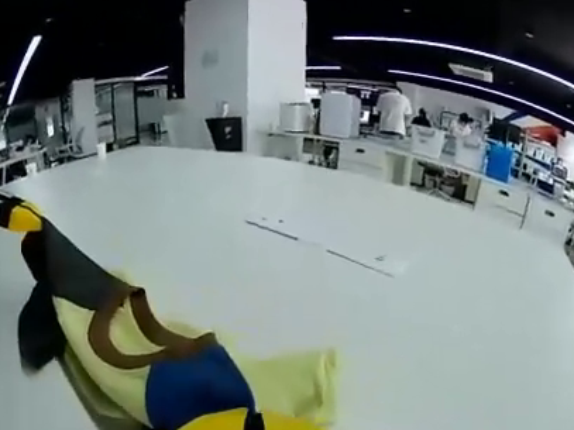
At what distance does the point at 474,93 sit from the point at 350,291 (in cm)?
708.2

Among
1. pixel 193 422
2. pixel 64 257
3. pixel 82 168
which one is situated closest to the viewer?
pixel 193 422

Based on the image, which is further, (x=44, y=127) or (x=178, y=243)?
(x=44, y=127)

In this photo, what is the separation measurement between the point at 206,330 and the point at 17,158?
16.855 ft

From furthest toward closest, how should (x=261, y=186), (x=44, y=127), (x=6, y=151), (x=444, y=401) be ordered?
1. (x=44, y=127)
2. (x=6, y=151)
3. (x=261, y=186)
4. (x=444, y=401)

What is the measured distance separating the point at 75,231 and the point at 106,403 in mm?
445

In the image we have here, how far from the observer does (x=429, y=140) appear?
2.02 meters

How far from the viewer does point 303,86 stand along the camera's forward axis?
10.892 ft

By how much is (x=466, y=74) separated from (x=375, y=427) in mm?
6856

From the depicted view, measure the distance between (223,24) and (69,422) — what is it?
335.0 cm

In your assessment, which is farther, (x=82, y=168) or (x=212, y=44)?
(x=212, y=44)

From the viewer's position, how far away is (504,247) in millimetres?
565

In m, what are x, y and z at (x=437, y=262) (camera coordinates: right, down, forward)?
(0.260, 0.070, 0.459)

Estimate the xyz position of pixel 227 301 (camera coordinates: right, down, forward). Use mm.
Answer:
(-67, 97, 322)

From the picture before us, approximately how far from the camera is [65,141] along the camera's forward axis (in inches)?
190.49

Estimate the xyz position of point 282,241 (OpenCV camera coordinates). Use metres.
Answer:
(-0.007, 0.044, 0.483)

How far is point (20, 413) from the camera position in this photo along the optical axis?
0.13m

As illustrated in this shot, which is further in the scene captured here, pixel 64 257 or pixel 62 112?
pixel 62 112

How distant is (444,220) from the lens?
680 mm

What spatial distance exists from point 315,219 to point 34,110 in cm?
660.7

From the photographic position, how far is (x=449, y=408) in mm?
194

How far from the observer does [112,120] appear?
5.49 m

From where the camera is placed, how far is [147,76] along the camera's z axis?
18.665 ft
